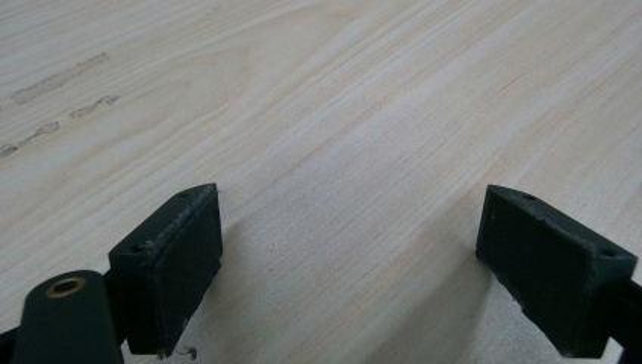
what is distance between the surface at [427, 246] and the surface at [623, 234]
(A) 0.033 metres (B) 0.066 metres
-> B
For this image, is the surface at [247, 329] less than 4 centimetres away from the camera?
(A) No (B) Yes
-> A
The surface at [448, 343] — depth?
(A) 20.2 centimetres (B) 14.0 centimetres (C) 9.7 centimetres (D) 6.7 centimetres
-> C
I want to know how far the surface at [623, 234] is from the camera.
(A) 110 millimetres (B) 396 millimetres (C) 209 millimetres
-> A
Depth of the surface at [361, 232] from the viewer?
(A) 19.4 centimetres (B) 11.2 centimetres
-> B
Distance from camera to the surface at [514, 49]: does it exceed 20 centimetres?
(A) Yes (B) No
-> B
